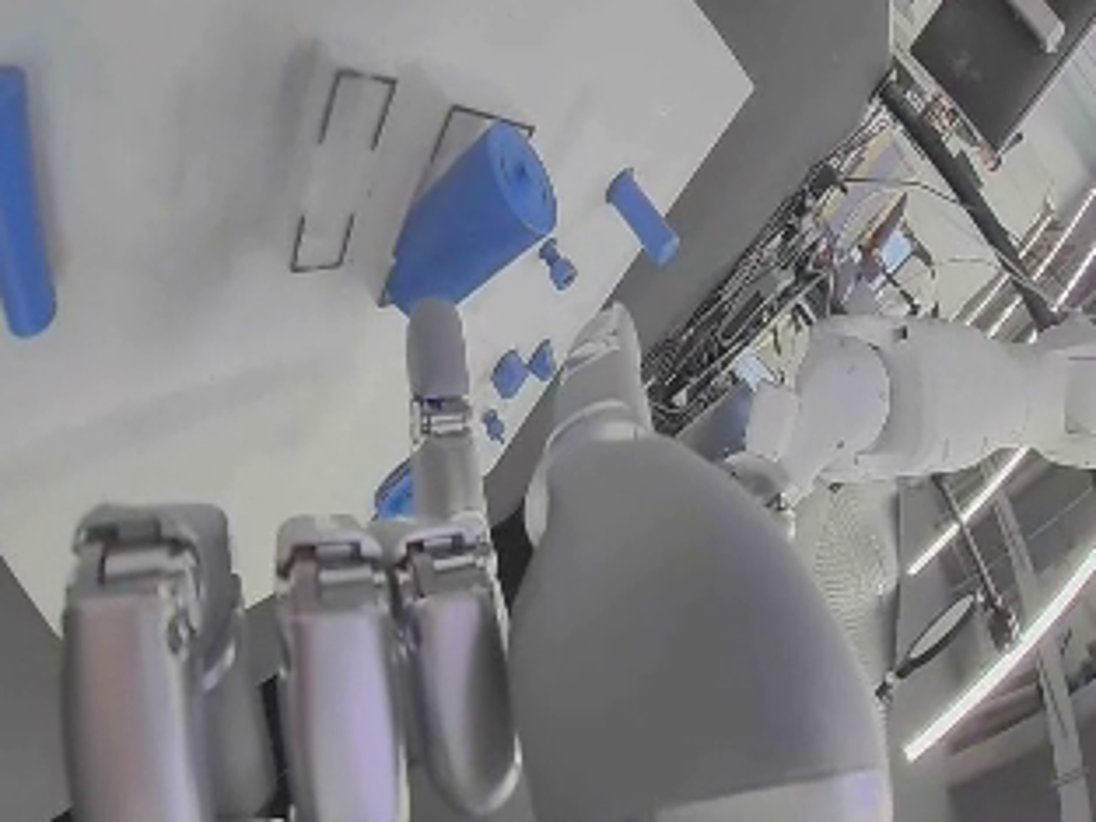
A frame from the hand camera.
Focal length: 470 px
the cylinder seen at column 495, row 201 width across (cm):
3.1
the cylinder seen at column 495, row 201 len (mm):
68
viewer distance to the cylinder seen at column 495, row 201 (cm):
13.3
